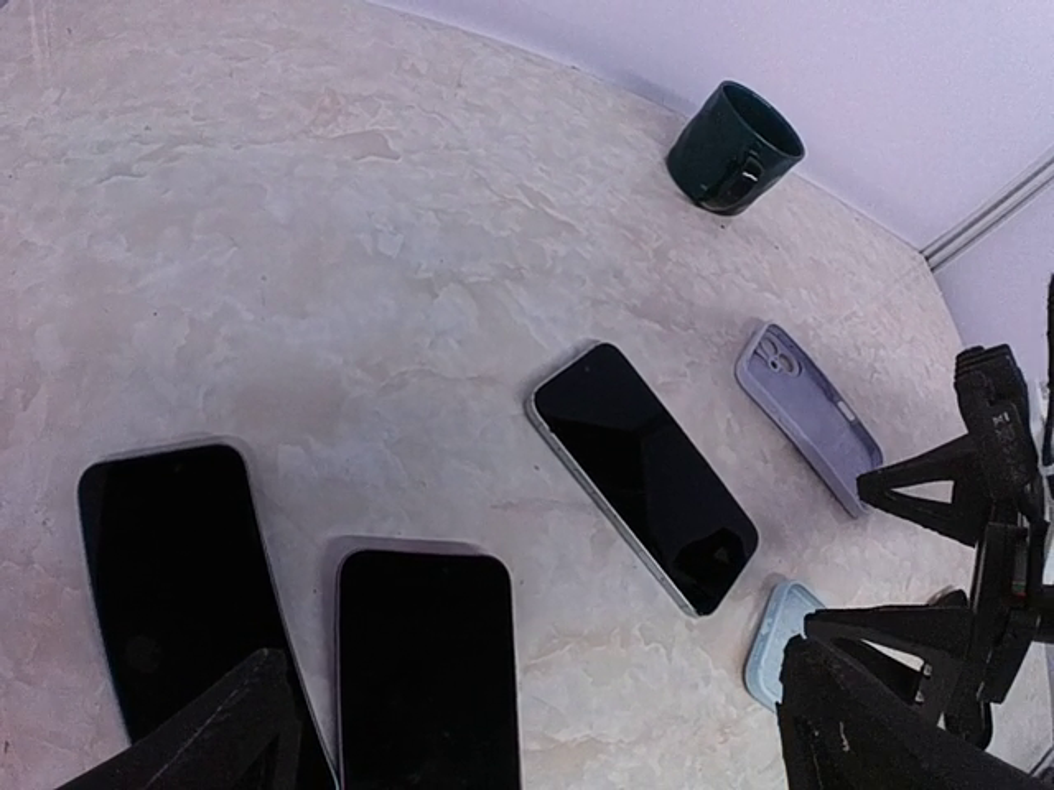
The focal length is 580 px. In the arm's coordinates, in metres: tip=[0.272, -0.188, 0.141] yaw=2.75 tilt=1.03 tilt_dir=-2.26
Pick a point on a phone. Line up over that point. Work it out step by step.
Phone: at (598, 415)
Where the gripper would land: (383, 684)
Gap right in the picture ≈ 0.101 m
Gap up in the picture ≈ 0.133 m
Picture right, in the arm's axes = (cos(yaw), sin(yaw)) = (cos(2.75), sin(2.75)) = (-0.924, 0.382)
Picture up, in the arm's axes = (-sin(yaw), cos(yaw)) = (-0.382, -0.924)
Move = gap right × picture right + gap up × picture up = 0.101 × (-0.924, 0.382) + 0.133 × (-0.382, -0.924) = (-0.144, -0.084) m
New position = tip + move = (0.272, -0.188) + (-0.144, -0.084) = (0.128, -0.272) m
Distance to move = √((-0.144)² + (-0.084)²) = 0.167 m
Lined up before the move (within 0.02 m)? 0.167 ≥ 0.02, so no
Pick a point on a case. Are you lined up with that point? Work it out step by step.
Case: at (778, 374)
Where the gripper would land: (383, 684)
Gap right in the picture ≈ 0.261 m
Gap up in the picture ≈ 0.199 m
Picture right, in the arm's axes = (cos(yaw), sin(yaw)) = (cos(2.75), sin(2.75)) = (-0.924, 0.382)
Picture up, in the arm's axes = (-sin(yaw), cos(yaw)) = (-0.382, -0.924)
Move = gap right × picture right + gap up × picture up = 0.261 × (-0.924, 0.382) + 0.199 × (-0.382, -0.924) = (-0.317, -0.084) m
New position = tip + move = (0.272, -0.188) + (-0.317, -0.084) = (-0.045, -0.272) m
Distance to move = √((-0.317)² + (-0.084)²) = 0.328 m
Lined up (within 0.02 m)? 0.328 ≥ 0.02, so no
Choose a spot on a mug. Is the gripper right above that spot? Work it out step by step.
Mug: at (736, 147)
Where the gripper would land: (383, 684)
Gap right in the picture ≈ 0.206 m
Gap up in the picture ≈ 0.347 m
Picture right, in the arm's axes = (cos(yaw), sin(yaw)) = (cos(2.75), sin(2.75)) = (-0.924, 0.382)
Picture up, in the arm's axes = (-sin(yaw), cos(yaw)) = (-0.382, -0.924)
Move = gap right × picture right + gap up × picture up = 0.206 × (-0.924, 0.382) + 0.347 × (-0.382, -0.924) = (-0.323, -0.242) m
New position = tip + move = (0.272, -0.188) + (-0.323, -0.242) = (-0.051, -0.430) m
Distance to move = √((-0.323)² + (-0.242)²) = 0.404 m
Lined up (within 0.02 m)? 0.404 ≥ 0.02, so no
